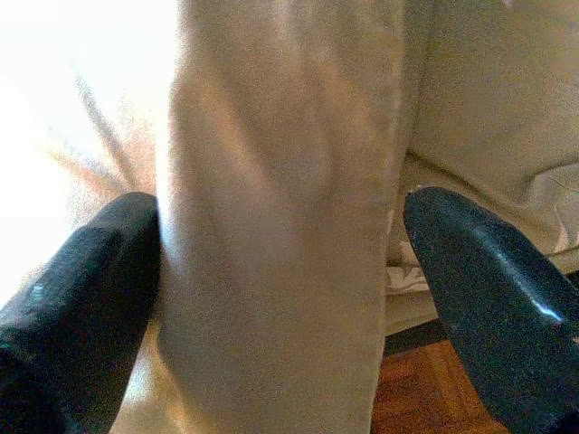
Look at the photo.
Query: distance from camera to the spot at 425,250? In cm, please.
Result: 9.0 cm
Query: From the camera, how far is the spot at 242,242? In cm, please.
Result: 8.6 cm
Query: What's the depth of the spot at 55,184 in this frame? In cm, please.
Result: 10.1 cm
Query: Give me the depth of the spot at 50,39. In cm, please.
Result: 9.7 cm
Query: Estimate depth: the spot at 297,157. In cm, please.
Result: 9.4 cm
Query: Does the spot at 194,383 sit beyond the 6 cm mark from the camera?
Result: yes
